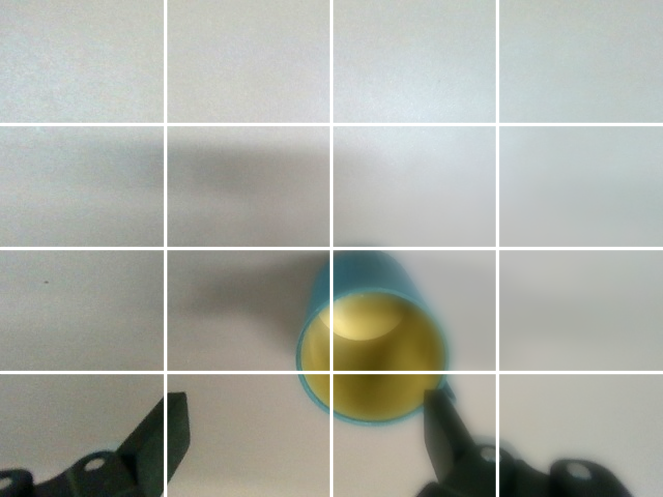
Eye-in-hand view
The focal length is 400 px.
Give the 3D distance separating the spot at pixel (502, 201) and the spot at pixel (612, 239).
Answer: about 0.088 metres
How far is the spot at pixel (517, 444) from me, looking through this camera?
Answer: about 0.334 metres
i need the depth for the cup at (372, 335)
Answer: about 0.310 metres
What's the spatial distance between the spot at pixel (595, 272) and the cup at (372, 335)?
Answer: about 0.172 metres
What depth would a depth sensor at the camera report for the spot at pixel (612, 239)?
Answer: about 0.288 metres
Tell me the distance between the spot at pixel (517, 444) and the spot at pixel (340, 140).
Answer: about 0.288 metres
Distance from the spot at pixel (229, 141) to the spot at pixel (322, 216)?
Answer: about 0.082 metres
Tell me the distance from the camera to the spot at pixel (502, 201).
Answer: about 0.282 metres
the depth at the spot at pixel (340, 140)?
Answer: about 0.272 metres
